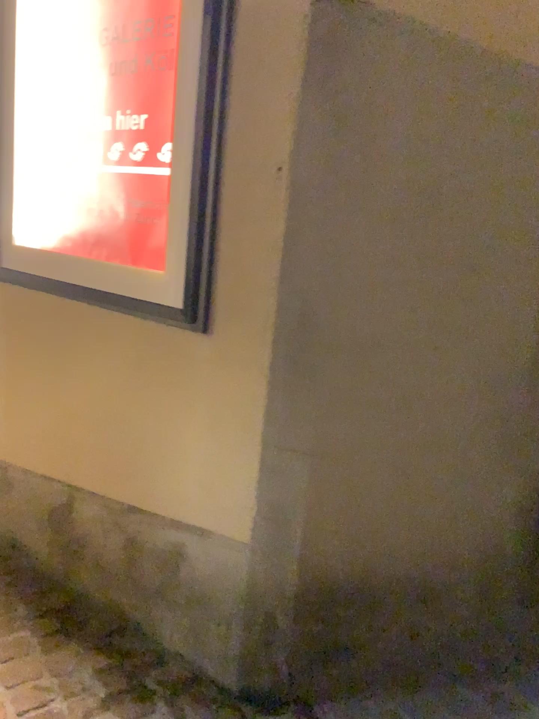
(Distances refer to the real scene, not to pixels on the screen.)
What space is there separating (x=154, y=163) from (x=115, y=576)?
1.29 m

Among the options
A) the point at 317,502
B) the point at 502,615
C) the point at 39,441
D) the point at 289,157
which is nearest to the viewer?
the point at 289,157

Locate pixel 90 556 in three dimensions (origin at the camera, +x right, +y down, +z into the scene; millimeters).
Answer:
(-599, 686, 1998)

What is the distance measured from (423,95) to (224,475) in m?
1.02

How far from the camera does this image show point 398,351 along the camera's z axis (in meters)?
1.46

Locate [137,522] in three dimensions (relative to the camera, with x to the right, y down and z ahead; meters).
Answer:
(-0.40, 0.52, 1.81)

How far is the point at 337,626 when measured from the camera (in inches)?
62.2

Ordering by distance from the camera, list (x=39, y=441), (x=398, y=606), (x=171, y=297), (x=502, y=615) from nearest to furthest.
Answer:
(x=171, y=297), (x=398, y=606), (x=502, y=615), (x=39, y=441)

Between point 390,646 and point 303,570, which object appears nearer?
point 303,570

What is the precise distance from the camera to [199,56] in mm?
1403

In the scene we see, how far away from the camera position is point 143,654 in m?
1.72

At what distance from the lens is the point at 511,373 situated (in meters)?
1.69

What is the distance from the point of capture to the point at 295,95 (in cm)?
128

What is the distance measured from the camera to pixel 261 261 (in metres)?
1.39

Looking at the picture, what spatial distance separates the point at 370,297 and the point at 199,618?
3.31 ft

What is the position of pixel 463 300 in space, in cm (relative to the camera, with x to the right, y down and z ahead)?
(50, -13, 153)

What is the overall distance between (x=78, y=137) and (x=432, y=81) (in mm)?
1192

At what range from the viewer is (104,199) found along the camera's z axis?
1.90 metres

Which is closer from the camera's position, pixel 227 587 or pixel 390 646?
pixel 227 587

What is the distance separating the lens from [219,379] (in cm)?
151

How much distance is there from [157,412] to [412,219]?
86cm

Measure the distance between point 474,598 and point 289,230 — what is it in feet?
4.26

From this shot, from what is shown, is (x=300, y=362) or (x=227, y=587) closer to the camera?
(x=300, y=362)
